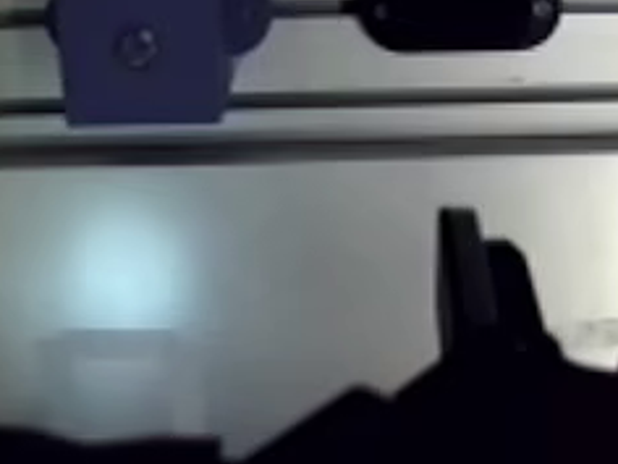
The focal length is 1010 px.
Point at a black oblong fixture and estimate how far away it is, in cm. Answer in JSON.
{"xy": [430, 6], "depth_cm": 50.9}
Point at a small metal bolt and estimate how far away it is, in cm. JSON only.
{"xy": [137, 43], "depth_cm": 44.9}
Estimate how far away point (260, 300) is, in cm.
56.3
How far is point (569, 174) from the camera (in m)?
0.545
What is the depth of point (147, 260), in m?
0.551
